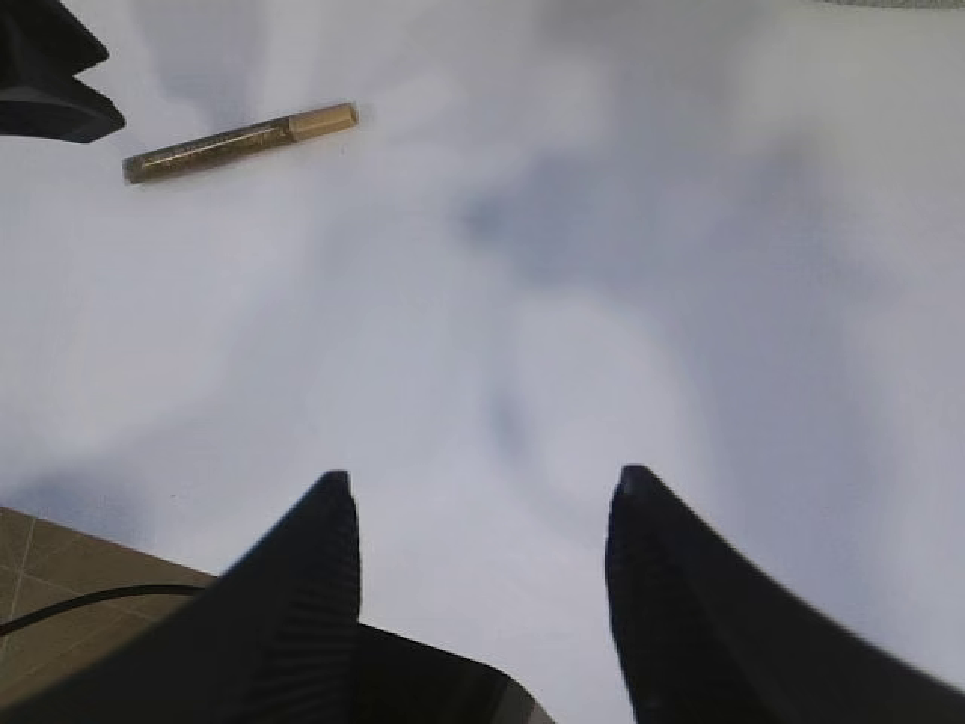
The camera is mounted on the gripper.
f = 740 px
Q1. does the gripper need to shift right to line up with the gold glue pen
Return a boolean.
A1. False

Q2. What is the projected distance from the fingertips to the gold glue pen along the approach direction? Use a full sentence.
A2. Only counting the approach direction, the gold glue pen is forward of the fingertip plane by 0.294 meters.

